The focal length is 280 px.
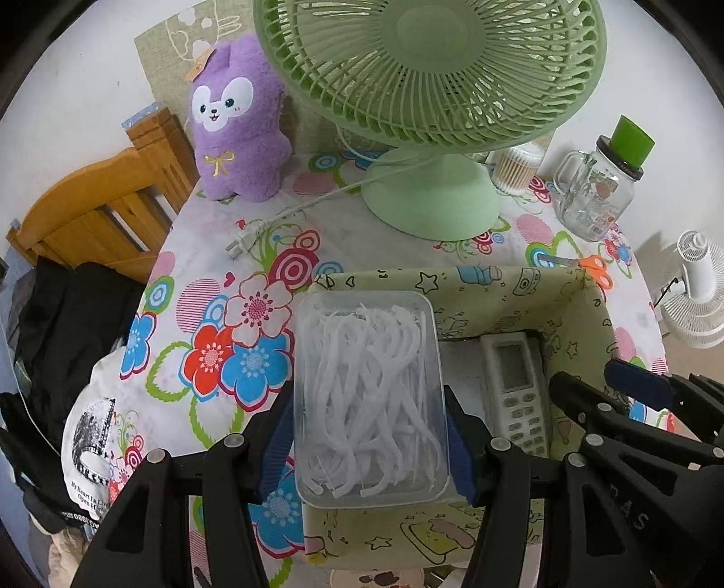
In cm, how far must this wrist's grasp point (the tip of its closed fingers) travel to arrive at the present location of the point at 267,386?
12.2

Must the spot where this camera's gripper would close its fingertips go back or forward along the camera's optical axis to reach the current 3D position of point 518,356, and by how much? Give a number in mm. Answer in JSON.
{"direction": "forward", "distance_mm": 66}

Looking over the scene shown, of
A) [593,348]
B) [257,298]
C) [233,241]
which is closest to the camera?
[593,348]

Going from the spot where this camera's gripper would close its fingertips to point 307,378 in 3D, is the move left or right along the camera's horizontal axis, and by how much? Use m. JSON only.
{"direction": "left", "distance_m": 0.022}

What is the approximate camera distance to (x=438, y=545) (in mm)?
95

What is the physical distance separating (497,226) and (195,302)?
34.9 cm

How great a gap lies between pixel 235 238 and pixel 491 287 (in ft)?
0.894

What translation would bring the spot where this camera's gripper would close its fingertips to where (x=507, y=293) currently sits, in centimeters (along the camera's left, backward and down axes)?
(-9.0, -2.8, -4.9)

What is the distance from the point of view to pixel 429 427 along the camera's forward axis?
0.098m

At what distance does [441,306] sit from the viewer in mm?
165

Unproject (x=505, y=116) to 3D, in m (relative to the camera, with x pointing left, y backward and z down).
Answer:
(-0.084, -0.118, -0.119)

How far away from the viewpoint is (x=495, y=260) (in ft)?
0.882

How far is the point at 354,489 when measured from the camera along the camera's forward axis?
0.090m

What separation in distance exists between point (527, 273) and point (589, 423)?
9.8cm

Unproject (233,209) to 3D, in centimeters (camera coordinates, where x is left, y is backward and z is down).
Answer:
(17.0, -31.3, -13.9)

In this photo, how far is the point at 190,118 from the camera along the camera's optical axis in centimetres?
22.6

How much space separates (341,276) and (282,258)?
0.493 ft

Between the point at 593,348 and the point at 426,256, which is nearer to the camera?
the point at 593,348

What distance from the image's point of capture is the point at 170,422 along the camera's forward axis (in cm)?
20.1

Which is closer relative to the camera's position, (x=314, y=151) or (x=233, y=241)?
(x=233, y=241)

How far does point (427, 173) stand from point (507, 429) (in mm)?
266

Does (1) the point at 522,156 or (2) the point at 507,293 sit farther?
(1) the point at 522,156

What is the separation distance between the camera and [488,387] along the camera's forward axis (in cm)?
18.9

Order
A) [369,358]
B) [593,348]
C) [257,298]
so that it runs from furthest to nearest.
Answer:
[257,298] > [593,348] > [369,358]

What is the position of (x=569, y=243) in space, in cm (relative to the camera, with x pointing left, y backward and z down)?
(-26.8, -28.3, -9.5)

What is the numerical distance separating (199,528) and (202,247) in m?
0.305

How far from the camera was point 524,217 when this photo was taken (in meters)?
0.299
